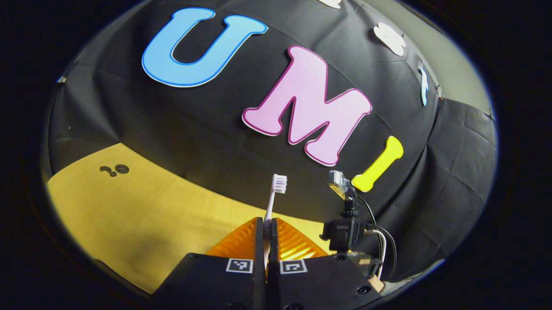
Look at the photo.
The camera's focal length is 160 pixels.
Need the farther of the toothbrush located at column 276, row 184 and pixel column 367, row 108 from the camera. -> Pixel column 367, row 108, I'd say.
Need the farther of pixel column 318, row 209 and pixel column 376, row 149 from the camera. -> Pixel column 318, row 209, I'd say.
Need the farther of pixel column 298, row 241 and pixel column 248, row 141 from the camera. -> Pixel column 248, row 141, I'd say.
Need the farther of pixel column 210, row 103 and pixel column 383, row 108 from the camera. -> Pixel column 383, row 108, I'd say.
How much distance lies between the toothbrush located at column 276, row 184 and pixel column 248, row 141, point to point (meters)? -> It comes to 0.275 m.
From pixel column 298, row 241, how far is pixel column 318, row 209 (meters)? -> Around 0.587 m.
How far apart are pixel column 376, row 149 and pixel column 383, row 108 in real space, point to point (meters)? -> About 0.184 m, straight-line.
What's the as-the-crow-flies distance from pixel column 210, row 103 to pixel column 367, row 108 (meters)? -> My estimate is 0.497 m.
